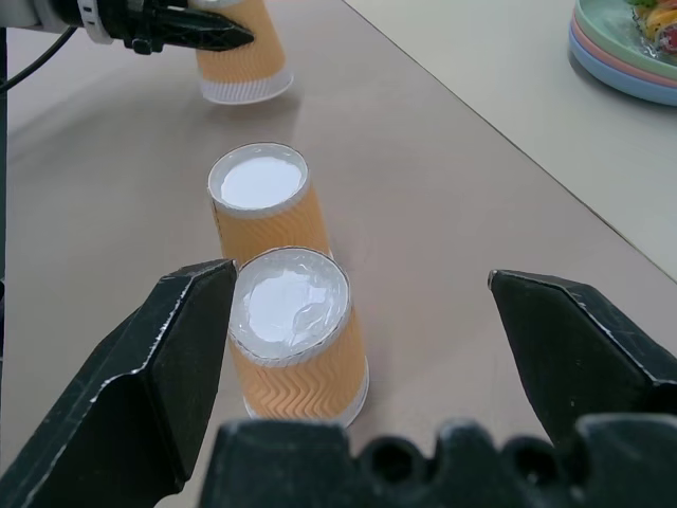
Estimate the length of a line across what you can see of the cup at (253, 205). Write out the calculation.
True size ≈ 5.2 cm
Edges: (213, 214), (315, 193)
Size in the image = √((315 − 213)² + (214 − 193)²) = 104 px
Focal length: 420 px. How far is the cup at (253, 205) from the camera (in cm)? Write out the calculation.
Distance from the camera = focal length × true size ÷ size in the image = 420 × 5.2 ÷ 104 = 21.0 cm
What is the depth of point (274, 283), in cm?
16.9
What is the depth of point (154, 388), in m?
0.059
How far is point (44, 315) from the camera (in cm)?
26.3
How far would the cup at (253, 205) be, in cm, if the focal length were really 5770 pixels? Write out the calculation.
Distance from the camera = focal length × true size ÷ size in the image = 5770 × 5.2 ÷ 104 = 288.5 cm
